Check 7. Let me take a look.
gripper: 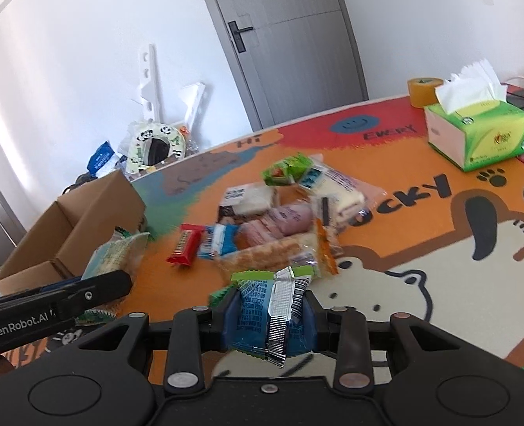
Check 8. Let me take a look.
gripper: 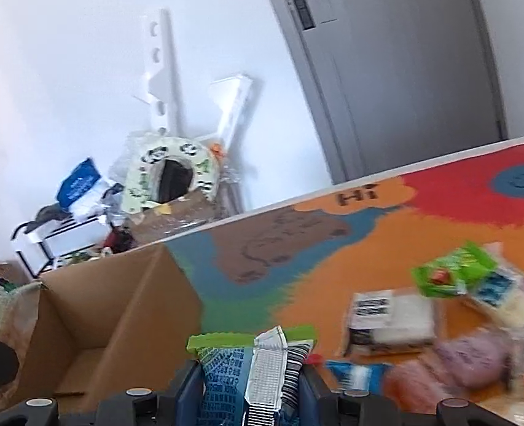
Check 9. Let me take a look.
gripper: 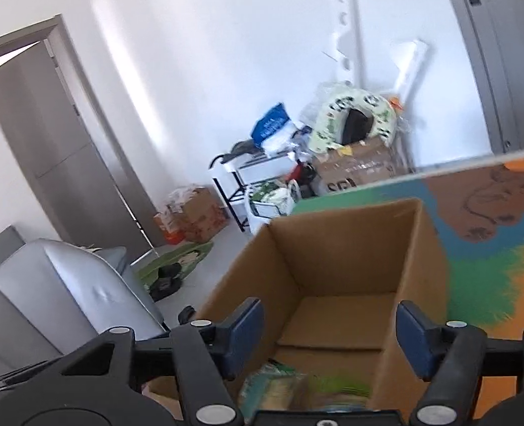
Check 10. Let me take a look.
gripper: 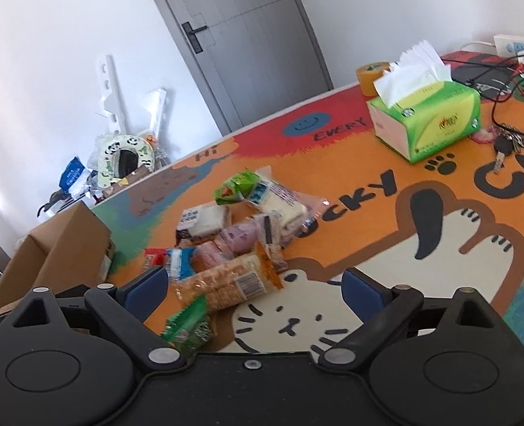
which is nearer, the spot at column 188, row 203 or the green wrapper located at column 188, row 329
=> green wrapper located at column 188, row 329
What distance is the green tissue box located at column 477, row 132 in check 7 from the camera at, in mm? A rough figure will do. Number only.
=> 255
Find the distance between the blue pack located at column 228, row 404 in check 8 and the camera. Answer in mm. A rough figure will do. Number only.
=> 119
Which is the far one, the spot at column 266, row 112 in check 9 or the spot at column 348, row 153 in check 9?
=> spot at column 266, row 112 in check 9
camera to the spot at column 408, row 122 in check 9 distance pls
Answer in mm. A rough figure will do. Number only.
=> 1785
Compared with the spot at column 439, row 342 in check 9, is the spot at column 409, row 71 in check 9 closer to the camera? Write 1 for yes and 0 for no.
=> 0
